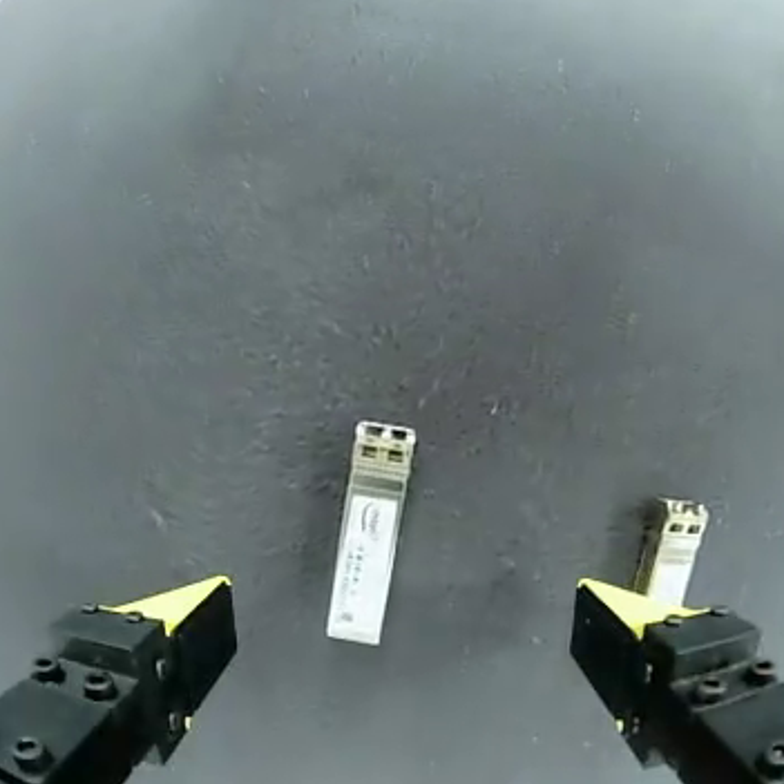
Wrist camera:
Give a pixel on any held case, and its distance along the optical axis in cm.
I can't find the held case in this picture.

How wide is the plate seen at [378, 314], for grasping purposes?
This photo doesn't show any plate.

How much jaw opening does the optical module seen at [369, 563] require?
1.4 cm

